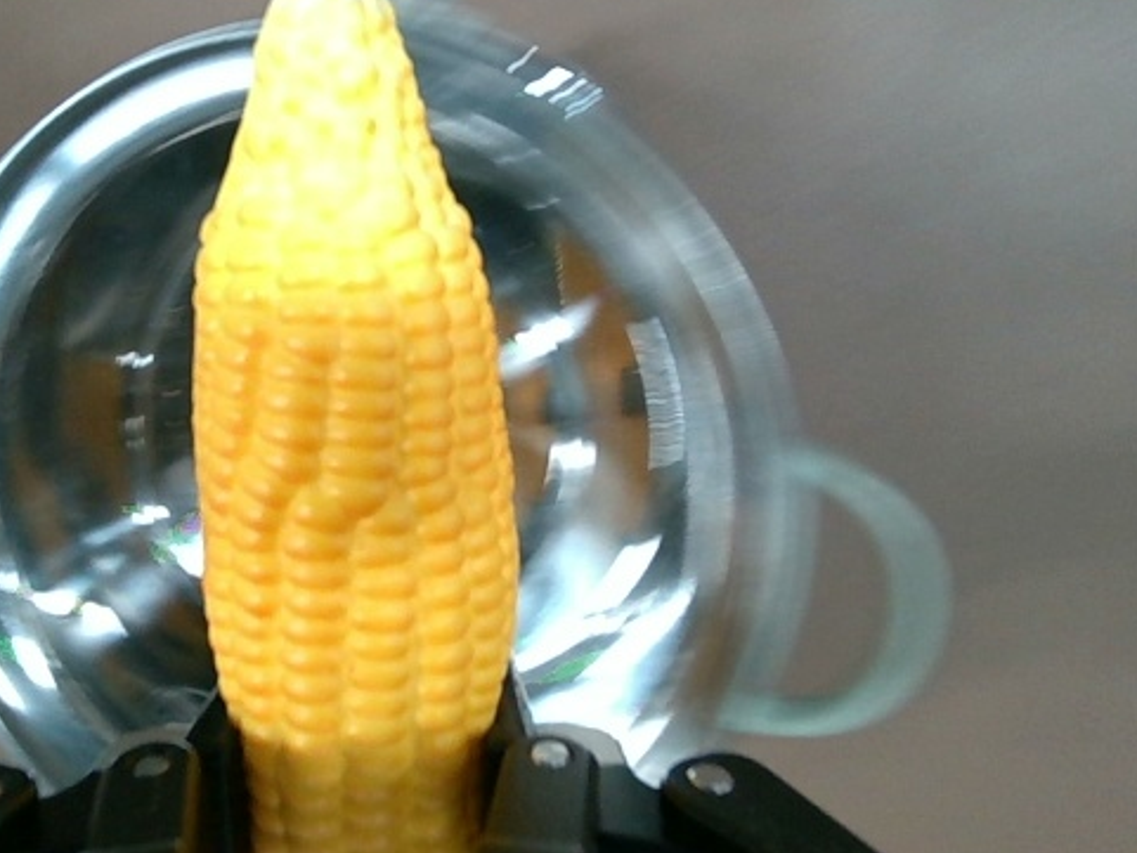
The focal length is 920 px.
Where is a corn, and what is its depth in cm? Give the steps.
Position in the image: (351, 424)
Edges: (197, 435), (502, 416)
Apparent size = sqrt((502 - 197)^2 + (435 - 416)^2) = 306 px
True size ≈ 3.9 cm
Depth = focal length * true size / apparent size = 920 * 3.9 / 306 = 11.7 cm
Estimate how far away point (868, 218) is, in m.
0.314
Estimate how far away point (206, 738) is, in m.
0.124
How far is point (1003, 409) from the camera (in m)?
0.310
